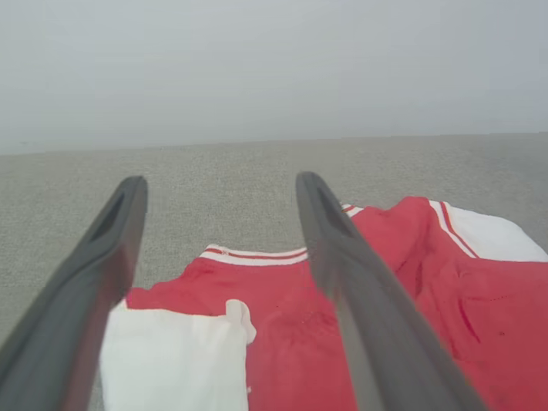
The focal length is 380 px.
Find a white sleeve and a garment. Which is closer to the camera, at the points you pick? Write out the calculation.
White sleeve: at (491, 237), depth ≈ 31.2 cm
Garment: at (542, 334), depth ≈ 20.6 cm
Depths: 20.6 < 31.2
Closer to the camera: garment
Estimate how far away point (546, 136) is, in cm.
51.9
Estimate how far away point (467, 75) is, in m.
0.65
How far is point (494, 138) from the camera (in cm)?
50.6
